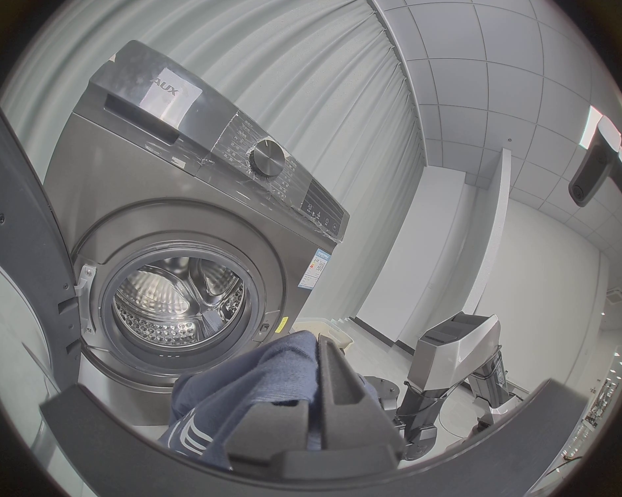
(1) Depth to the point at (x=458, y=247), please.
Options: 0.63 m | 2.05 m | 1.13 m | 3.72 m
Solution: 2.05 m
(2) Can you tell if the point at (x=175, y=358) is closer to the camera than the point at (x=422, y=180)?
Options: No | Yes
Solution: Yes
(3) From the point at (x=175, y=358), how far is the point at (x=408, y=173)?
Options: 2.74 m | 0.31 m | 1.33 m | 0.65 m
Solution: 2.74 m
(4) Estimate the camera's range to the point at (x=249, y=347).
Options: 0.40 m | 0.68 m | 0.24 m
Solution: 0.40 m
(5) So how far away from us is the point at (x=408, y=173) in this picture?
Options: 4.43 m | 2.05 m | 0.94 m
Solution: 2.05 m
(6) Find the distance between the point at (x=383, y=262) and the camera.
Options: 2.43 m | 1.10 m | 0.74 m | 1.64 m
Solution: 2.43 m
(7) Depth estimate for the point at (x=282, y=209), please.
Options: 0.21 m | 0.32 m | 0.14 m
Solution: 0.32 m
(8) how far is the point at (x=458, y=247) from the point at (x=282, y=209) in real life
Options: 2.84 m | 5.47 m
Solution: 2.84 m
